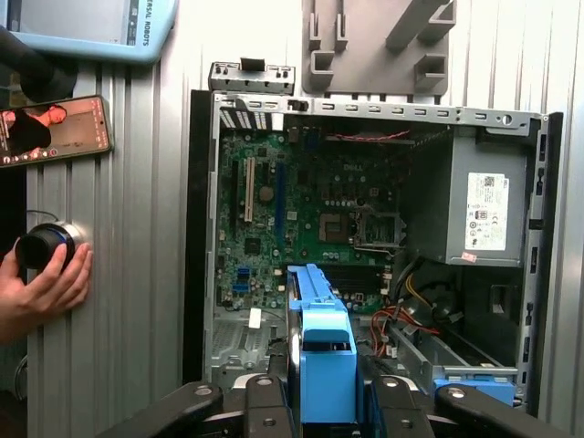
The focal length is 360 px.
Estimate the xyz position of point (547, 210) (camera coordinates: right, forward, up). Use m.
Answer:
(0.252, 0.352, 0.013)

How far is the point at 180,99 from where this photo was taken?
500 mm

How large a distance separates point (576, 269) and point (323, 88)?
45.8cm

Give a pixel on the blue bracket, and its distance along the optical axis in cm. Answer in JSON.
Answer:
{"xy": [324, 347], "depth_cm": 13.8}

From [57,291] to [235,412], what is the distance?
1.534ft

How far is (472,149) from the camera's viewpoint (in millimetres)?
359

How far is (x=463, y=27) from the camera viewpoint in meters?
0.509

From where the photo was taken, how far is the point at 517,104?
51.6cm

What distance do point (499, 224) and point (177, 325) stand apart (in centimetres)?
43.0

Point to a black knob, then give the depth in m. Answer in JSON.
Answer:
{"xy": [41, 245], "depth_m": 0.460}

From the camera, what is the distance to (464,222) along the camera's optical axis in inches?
14.27

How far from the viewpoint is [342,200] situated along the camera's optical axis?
19.54 inches

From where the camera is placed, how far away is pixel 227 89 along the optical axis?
0.377m

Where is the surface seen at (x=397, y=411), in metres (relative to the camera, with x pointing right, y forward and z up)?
(0.028, 0.095, -0.050)

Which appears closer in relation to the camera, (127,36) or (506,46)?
(127,36)

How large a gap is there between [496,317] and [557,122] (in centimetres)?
22.0

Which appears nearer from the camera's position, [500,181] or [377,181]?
[500,181]

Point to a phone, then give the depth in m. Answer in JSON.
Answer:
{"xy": [55, 128], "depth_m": 0.486}

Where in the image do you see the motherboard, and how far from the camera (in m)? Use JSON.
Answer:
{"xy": [301, 210], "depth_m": 0.497}

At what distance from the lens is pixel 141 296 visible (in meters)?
0.513
